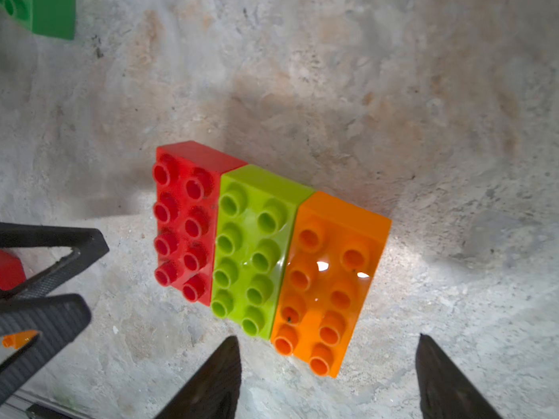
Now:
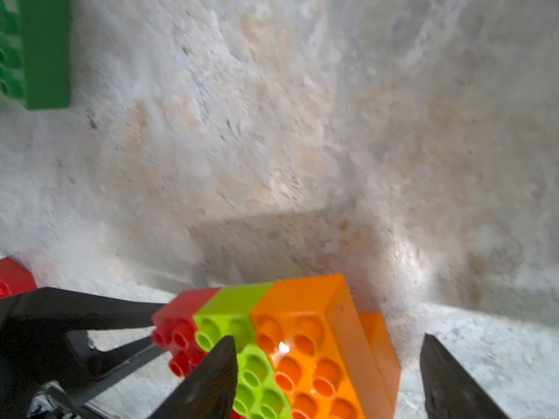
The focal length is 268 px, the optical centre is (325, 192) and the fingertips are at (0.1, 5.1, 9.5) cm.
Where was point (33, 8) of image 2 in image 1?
out of view
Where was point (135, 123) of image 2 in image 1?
[145, 39]
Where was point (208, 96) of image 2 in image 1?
out of view
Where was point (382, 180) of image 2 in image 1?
[407, 33]
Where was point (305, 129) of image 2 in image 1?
out of view
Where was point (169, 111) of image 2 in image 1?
[182, 15]
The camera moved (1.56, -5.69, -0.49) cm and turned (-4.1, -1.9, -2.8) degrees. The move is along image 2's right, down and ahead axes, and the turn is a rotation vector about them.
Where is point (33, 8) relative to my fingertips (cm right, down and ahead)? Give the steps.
Same point in image 1: out of view, so can't triangulate
Depth by eye ≈ 12.4 cm
Right of the camera ≈ -13.5 cm
Down from the camera ≈ -8.0 cm
Offset = (right, down, depth) - fingertips = (-13.5, -8.0, 12.4) - (0.1, 5.1, 9.5) = (-13.6, -13.1, 2.9) cm
Is that point where the fingertips would close? no
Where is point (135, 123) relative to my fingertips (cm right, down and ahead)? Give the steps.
Same point in image 1: (145, 39)
Lens distortion: small
Corrected for the turn = (145, 39) rotated by (4.1, 1.9, 2.8) degrees = (158, 7)
Shift in y = 7 - 123 = -116 px
Pixels from centre = 7 - 192 = -185 px
Depth = (focal length * move down - pixels from centre * move ahead) / shift = (268 * (-5.69) - (-185) * (-0.49)) / (-116) = (-1524.92 - 90.65) / (-116) = -1615.57 / (-116) = 13.9 cm
Right of the camera ≈ -9.9 cm
Down from the camera ≈ -3.4 cm
Offset = (right, down, depth) - fingertips = (-9.9, -3.4, 13.9) - (0.1, 5.1, 9.5) = (-10.0, -8.5, 4.4) cm
Is that point where the fingertips would close? no
